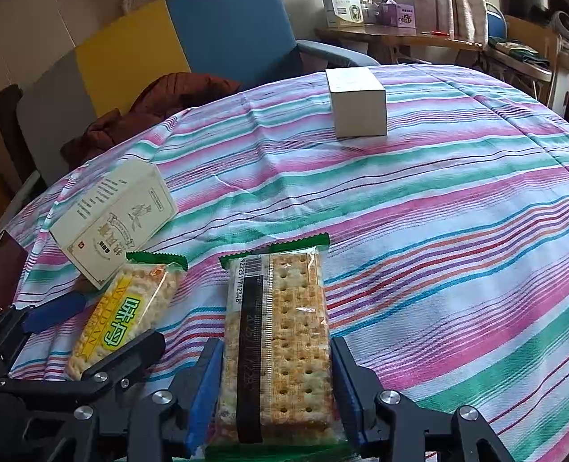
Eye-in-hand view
Taking 70 cm as the threshold, is pixel column 188, row 143 beyond it from the camera?
no
how far away is pixel column 254, row 326 from the camera in this shot
In cm, please. Digits only.
11
Report the depth value at pixel column 353, row 235. In cm, please. Digits only.
16
